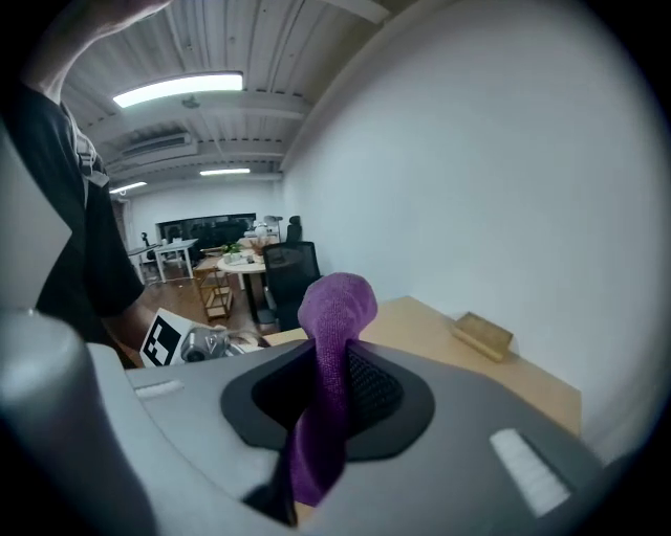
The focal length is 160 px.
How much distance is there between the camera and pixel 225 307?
183.3 centimetres

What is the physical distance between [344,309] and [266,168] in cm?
509.4

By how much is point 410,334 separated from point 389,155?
3.281ft

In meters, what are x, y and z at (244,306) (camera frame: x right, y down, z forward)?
(-1.320, 0.638, 2.114)

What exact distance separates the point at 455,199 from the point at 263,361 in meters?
0.829

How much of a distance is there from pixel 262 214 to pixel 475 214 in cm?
485.7

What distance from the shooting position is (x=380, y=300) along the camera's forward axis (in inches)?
45.61

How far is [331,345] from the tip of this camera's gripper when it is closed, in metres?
0.010

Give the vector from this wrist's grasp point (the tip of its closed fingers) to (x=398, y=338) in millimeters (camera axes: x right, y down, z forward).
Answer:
(265, 251, 468)

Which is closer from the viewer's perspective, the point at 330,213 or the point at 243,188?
the point at 330,213

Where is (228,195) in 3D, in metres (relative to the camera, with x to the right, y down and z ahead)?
(-3.052, -1.951, 3.852)

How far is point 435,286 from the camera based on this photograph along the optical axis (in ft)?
2.418

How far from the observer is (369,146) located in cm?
97.0

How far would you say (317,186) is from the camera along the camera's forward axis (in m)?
1.900

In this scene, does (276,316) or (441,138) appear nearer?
(441,138)

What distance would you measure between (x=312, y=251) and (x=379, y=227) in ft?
2.114

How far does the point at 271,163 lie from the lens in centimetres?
393.8

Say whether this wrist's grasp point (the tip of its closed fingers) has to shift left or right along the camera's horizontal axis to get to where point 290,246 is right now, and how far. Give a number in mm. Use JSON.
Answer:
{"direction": "left", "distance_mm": 375}

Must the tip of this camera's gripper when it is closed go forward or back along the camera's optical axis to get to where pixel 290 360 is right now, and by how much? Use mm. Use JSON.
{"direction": "back", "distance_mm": 29}

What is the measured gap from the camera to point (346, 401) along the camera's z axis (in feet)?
0.293

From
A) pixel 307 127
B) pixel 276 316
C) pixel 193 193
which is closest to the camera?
pixel 276 316

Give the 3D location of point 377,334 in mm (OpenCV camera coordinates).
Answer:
(179, 295, 608)

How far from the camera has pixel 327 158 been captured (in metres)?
1.541

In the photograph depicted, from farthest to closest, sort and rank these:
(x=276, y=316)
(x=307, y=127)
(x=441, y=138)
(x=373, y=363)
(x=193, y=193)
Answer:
1. (x=193, y=193)
2. (x=307, y=127)
3. (x=276, y=316)
4. (x=441, y=138)
5. (x=373, y=363)

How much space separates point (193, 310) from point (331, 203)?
257.4 centimetres

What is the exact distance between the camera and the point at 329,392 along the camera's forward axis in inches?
3.57

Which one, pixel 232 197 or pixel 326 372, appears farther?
pixel 232 197
